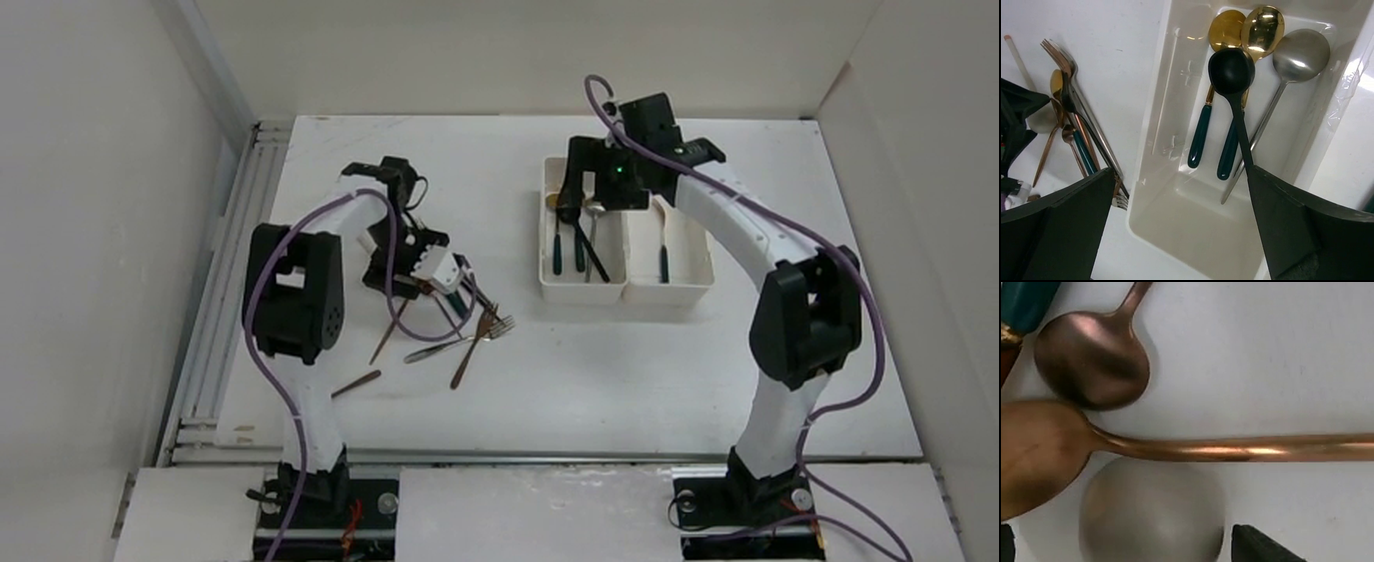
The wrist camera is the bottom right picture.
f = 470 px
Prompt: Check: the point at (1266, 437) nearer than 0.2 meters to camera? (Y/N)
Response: Y.

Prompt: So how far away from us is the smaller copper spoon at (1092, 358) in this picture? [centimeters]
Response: It's roughly 12 centimeters from the lens.

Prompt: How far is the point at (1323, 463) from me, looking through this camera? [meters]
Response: 0.15 meters, roughly.

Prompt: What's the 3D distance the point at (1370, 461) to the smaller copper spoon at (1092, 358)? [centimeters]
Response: Somewhere around 9 centimeters.

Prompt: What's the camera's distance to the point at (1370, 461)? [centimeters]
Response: 15 centimeters from the camera.

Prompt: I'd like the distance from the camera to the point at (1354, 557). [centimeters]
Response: Roughly 17 centimeters from the viewpoint.

